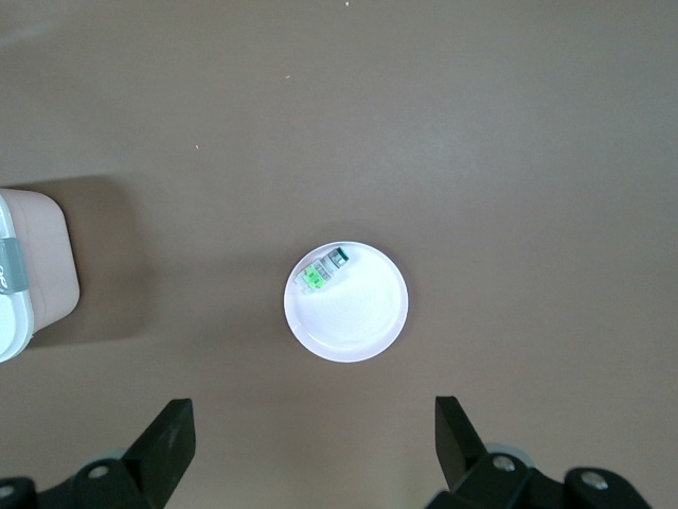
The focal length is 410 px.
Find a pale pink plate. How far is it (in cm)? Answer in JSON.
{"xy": [364, 323], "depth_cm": 62.5}
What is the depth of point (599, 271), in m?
0.60
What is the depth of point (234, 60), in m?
0.58
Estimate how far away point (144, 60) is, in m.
0.59
